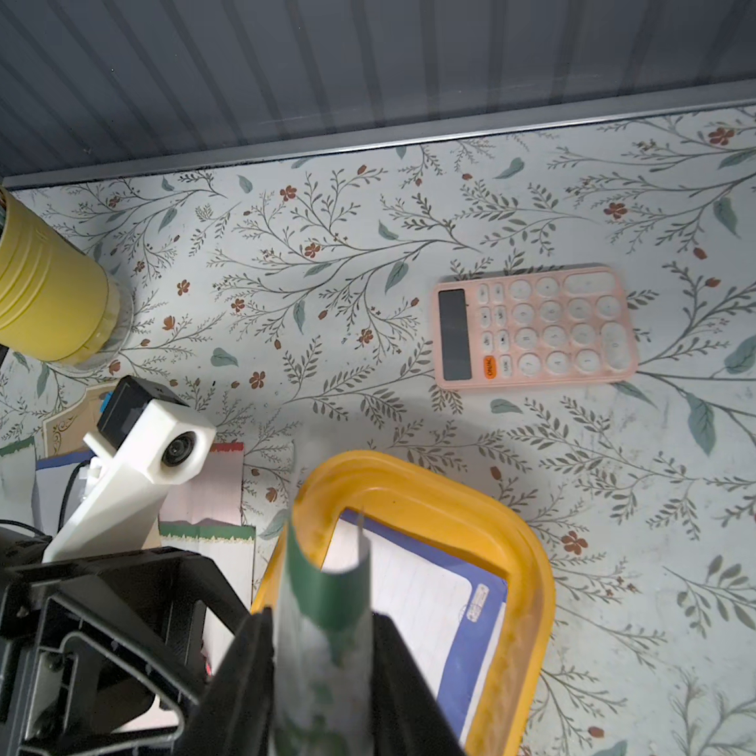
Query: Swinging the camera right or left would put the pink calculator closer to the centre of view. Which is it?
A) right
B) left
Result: A
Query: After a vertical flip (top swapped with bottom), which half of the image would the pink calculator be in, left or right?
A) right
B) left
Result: A
